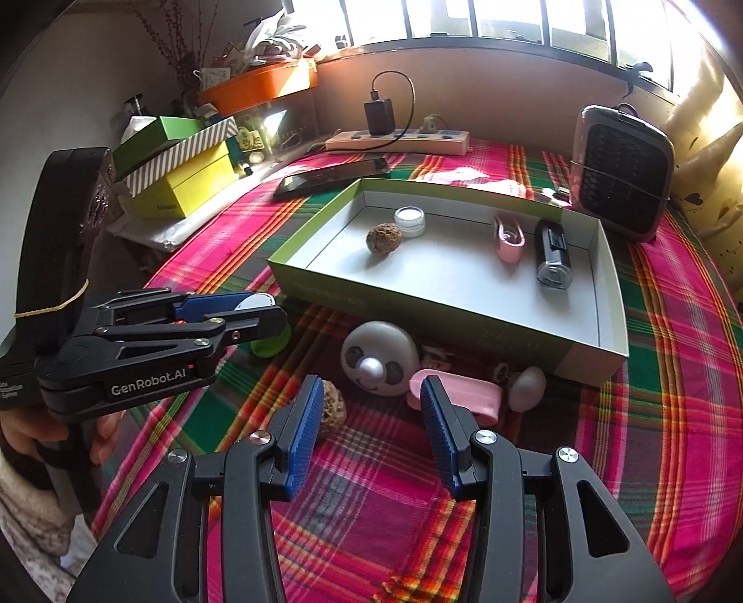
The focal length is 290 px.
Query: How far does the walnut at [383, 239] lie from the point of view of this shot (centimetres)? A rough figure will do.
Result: 22 cm
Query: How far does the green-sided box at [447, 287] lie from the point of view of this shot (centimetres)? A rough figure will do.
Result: 20 cm
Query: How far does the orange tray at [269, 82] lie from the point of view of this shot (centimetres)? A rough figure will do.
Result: 40 cm
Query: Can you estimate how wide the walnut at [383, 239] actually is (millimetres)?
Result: 29 mm
